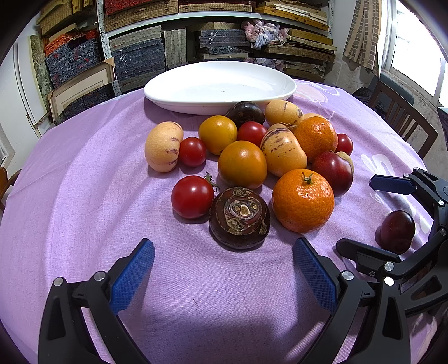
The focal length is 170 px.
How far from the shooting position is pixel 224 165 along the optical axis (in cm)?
11.6

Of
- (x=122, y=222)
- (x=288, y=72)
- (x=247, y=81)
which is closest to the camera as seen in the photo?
(x=122, y=222)

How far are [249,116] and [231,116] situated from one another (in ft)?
0.058

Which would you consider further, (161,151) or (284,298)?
(161,151)

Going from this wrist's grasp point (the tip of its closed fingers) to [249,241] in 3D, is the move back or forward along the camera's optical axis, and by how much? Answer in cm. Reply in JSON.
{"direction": "back", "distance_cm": 3.5}

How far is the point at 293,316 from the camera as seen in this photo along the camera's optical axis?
8.1 centimetres

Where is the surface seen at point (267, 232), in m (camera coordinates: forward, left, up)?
(0.100, -0.025, -0.025)

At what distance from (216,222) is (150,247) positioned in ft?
0.156

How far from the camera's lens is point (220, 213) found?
0.322 ft

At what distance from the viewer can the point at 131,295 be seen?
0.067m

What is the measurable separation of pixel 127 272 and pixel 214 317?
2.25 inches

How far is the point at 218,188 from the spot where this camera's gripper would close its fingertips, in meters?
0.038

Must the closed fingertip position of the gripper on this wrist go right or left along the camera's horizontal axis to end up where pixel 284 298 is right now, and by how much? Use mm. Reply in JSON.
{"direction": "right", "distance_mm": 38}

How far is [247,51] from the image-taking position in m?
1.016

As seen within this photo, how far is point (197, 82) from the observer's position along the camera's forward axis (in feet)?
0.938

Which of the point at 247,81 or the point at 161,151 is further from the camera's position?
the point at 247,81

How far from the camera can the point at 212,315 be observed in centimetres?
8.4

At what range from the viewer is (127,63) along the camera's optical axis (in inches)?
33.84

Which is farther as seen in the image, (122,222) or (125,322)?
(122,222)

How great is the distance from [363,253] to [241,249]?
86 millimetres

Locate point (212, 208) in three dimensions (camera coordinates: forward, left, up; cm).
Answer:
(10.3, 0.7, -1.1)

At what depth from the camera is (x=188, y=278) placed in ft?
0.321

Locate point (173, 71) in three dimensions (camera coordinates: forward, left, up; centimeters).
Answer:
(28.6, 10.9, 25.1)

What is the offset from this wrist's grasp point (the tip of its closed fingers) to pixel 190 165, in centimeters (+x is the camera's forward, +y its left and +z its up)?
(1.3, 2.9, 5.6)

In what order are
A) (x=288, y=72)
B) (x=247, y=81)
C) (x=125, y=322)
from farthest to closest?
(x=288, y=72)
(x=247, y=81)
(x=125, y=322)

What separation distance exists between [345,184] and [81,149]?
0.287 meters
